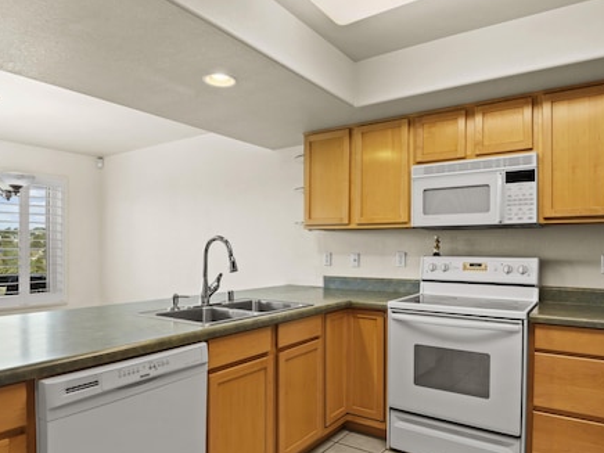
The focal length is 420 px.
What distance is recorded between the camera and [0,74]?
120 inches

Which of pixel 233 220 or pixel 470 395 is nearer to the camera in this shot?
pixel 470 395

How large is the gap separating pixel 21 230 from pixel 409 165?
4.36 m

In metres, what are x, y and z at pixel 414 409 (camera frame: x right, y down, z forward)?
(0.67, 1.08, 2.41)

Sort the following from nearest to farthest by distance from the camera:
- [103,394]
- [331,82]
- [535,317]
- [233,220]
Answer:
[103,394] → [535,317] → [331,82] → [233,220]

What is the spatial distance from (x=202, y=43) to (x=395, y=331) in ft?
6.08

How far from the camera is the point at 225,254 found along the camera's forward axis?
166 inches

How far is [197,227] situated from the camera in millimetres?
4519

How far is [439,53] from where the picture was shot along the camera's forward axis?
2439mm

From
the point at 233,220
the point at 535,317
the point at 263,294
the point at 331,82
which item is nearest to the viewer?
the point at 535,317

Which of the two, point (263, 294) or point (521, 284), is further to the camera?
point (263, 294)

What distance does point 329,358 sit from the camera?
262 centimetres

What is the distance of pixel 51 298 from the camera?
509cm

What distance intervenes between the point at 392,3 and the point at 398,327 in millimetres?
1748

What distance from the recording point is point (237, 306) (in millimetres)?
2730

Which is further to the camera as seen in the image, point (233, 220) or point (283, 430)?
point (233, 220)

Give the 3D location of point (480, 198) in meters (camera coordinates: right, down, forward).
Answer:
(1.08, -0.17, 2.52)

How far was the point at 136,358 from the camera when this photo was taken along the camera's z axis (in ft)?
5.03

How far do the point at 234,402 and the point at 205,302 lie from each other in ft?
2.16

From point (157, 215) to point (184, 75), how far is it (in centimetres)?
288

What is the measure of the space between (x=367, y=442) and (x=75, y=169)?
15.3 ft

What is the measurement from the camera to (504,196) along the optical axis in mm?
2436

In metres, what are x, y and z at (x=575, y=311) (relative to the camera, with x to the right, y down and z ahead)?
(1.49, 0.46, 2.21)
